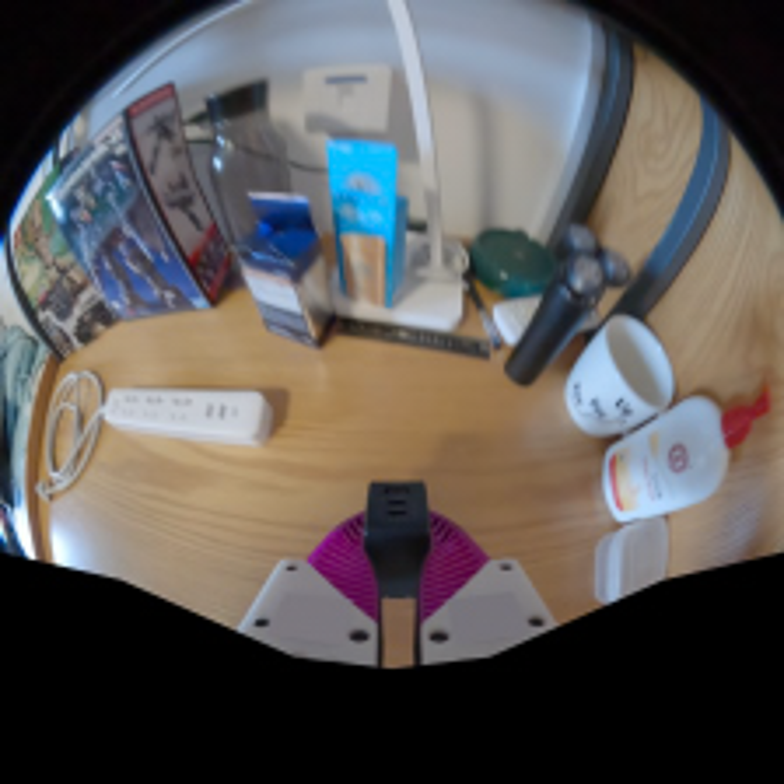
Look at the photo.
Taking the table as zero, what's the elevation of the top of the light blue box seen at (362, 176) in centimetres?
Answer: 18.2 cm
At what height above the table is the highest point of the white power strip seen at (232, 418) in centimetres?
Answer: 2.7 cm
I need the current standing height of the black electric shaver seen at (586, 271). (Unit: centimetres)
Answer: 16.2 cm
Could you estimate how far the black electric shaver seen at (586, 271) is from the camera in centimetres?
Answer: 14.4 cm
